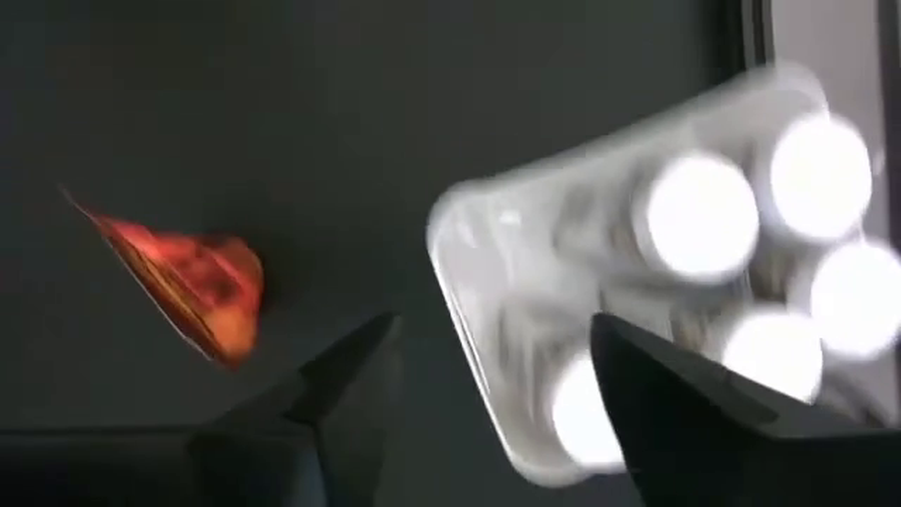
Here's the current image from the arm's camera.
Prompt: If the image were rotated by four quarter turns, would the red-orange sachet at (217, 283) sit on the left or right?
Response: Left.

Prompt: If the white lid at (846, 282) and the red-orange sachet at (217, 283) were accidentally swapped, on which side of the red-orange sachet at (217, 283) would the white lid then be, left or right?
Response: Left.

